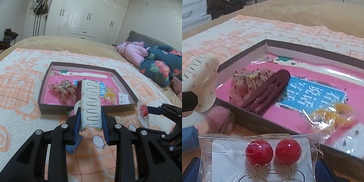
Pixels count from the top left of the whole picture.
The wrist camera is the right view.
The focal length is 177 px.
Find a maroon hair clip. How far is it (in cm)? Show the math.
Position in the image: (266, 94)
Edges: (260, 85), (276, 102)
Size in the image = √((276 - 260)² + (102 - 85)²) = 23 px
Real size ≈ 3.6 cm
Distance from the camera = focal length × real size / size in the image = 177 × 3.6 / 23 = 27.7 cm
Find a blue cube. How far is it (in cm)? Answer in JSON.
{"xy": [182, 139], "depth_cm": 20.9}
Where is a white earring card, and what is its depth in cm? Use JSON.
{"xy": [352, 140], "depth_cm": 19.6}
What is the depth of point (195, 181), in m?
0.097
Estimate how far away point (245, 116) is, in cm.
22.6
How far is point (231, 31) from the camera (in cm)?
59.6
